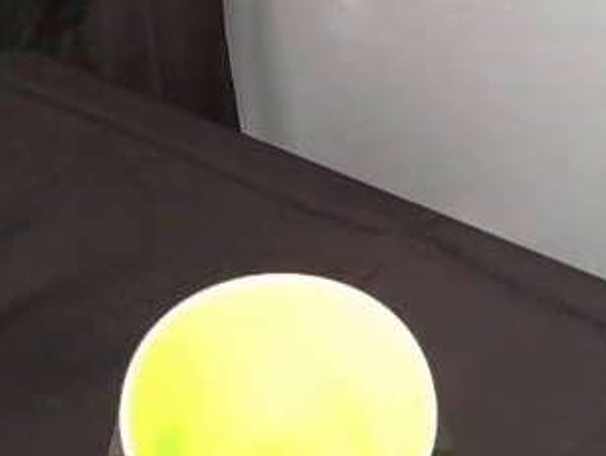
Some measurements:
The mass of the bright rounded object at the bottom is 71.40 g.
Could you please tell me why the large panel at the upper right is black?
The panel at the upper right is actually pale grey or white, not black.
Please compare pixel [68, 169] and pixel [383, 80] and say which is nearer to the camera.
pixel [68, 169]
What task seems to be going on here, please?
Possibly handling a rounded yellow-green object
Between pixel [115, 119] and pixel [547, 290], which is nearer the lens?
pixel [547, 290]
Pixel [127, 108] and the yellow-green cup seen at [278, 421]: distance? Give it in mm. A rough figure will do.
552
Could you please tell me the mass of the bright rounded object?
Its mass is 71.40 g.
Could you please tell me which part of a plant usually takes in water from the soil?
The roots usually take in water from the soil.
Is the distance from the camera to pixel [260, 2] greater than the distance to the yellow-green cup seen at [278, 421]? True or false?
true
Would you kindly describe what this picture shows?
A bright, overexposed yellow-green rounded object is at the bottom, in front of a dark brownish surface with a pale panel at the upper right.
